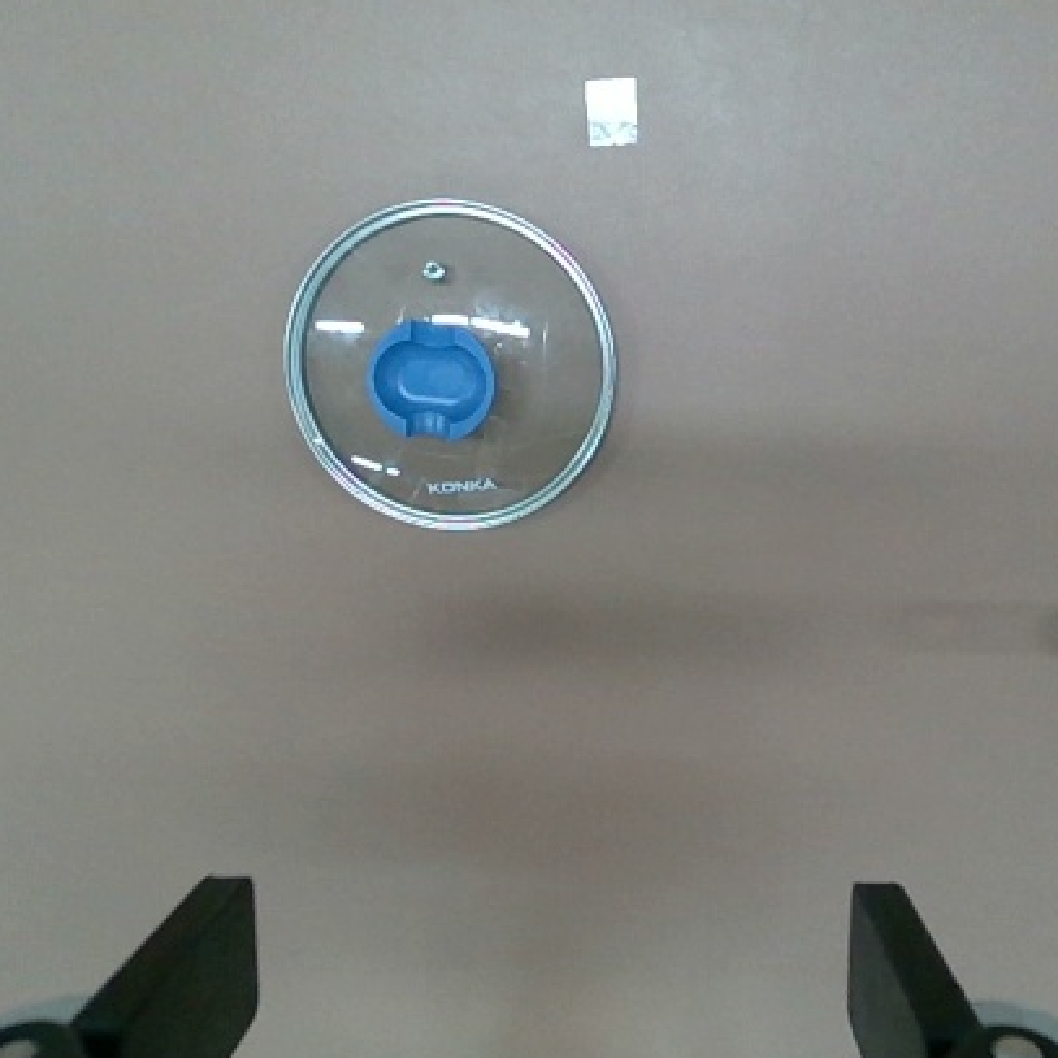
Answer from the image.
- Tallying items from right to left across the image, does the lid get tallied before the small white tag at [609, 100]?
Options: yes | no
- no
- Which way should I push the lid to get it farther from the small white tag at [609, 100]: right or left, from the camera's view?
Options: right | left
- left
